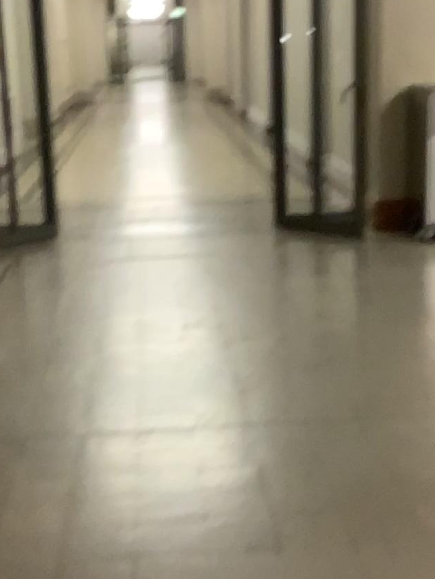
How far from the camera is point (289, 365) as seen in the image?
468 cm

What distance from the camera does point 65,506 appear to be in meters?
3.38

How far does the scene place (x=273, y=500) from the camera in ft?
11.0

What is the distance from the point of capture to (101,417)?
4.14 m
